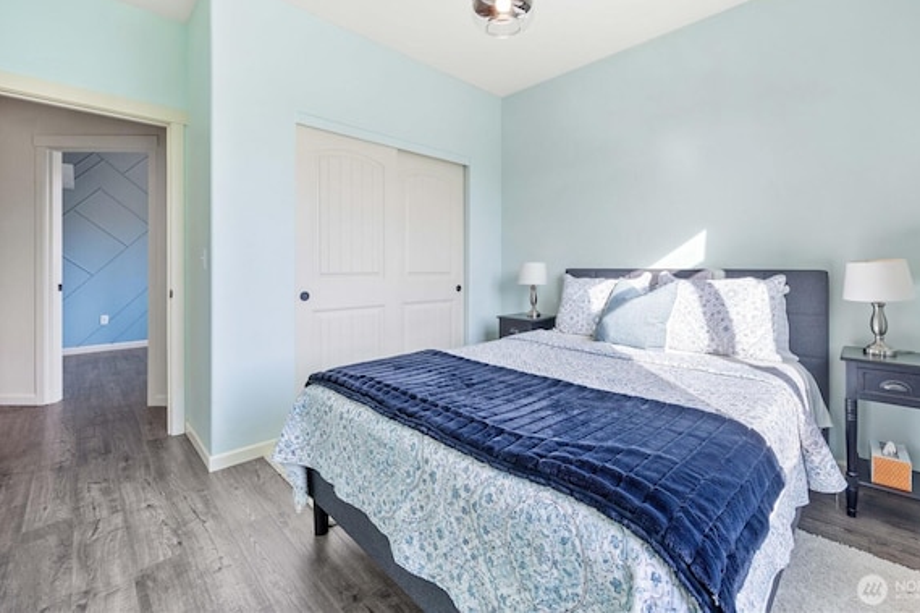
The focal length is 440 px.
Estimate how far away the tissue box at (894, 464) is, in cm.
199.6
